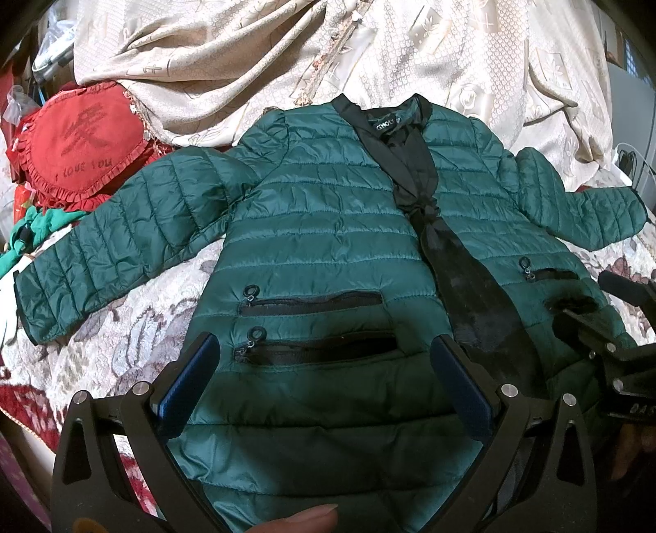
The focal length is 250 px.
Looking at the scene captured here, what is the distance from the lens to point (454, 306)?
17.3cm

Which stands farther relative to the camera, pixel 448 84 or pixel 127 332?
pixel 448 84

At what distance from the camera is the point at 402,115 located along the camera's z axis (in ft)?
1.183

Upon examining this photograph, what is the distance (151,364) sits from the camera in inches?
7.01

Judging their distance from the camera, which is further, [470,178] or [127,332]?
[470,178]

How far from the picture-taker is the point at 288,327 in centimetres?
17.9

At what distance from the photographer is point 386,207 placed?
30.3cm

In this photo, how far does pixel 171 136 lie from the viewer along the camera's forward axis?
368mm

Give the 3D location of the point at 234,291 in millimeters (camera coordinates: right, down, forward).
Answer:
(-77, 19, 206)

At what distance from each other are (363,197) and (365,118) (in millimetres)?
152

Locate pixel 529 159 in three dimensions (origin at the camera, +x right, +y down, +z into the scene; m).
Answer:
(0.372, -0.200, 0.314)

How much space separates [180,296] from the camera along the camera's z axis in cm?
22.9

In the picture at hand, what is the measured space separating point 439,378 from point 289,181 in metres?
0.290

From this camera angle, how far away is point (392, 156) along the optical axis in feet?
1.141

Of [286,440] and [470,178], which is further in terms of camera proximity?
[470,178]

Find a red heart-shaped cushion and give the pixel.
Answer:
(82, 136)

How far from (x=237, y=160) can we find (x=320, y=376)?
11.77 inches

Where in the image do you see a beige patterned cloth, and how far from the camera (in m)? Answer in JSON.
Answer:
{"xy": [410, 61], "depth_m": 0.352}

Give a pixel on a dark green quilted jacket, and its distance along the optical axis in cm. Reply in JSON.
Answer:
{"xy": [329, 230], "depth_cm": 26.4}

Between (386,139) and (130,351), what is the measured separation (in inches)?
17.67

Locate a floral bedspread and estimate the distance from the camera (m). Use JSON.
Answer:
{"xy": [123, 328], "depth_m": 0.214}
